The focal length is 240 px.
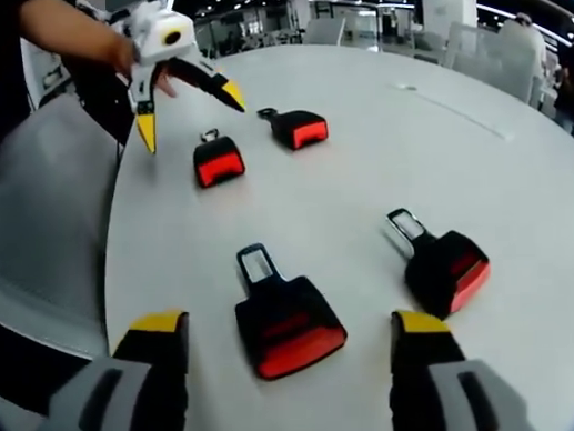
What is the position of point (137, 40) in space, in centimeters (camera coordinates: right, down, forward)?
(-17.9, -21.0, 17.8)

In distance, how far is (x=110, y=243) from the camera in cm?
19.4

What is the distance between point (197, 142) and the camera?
322mm

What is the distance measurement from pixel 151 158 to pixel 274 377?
0.34 metres

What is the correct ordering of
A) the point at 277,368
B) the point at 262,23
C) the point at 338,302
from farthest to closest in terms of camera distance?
the point at 262,23
the point at 338,302
the point at 277,368

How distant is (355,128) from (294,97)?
18.1cm

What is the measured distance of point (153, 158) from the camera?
31.2cm

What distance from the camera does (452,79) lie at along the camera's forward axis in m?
0.53

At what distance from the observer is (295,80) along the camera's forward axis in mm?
518

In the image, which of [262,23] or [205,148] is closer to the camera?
[205,148]

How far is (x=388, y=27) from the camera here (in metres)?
3.85

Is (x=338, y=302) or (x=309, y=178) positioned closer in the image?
(x=338, y=302)

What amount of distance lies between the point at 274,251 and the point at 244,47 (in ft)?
20.62

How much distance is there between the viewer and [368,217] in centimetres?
18.1

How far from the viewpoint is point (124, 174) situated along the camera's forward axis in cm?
29.3

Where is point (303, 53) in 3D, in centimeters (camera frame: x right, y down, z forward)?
(8.2, -73.5, 88.3)

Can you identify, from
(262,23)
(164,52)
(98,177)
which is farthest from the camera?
(262,23)

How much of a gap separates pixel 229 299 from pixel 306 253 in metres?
0.06

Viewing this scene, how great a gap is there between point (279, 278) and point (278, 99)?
381mm

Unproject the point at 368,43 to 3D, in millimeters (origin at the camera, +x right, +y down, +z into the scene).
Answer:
(1987, -4095, 4266)

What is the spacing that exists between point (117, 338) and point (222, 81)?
0.989ft

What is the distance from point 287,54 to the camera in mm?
916

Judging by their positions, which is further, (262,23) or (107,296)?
(262,23)
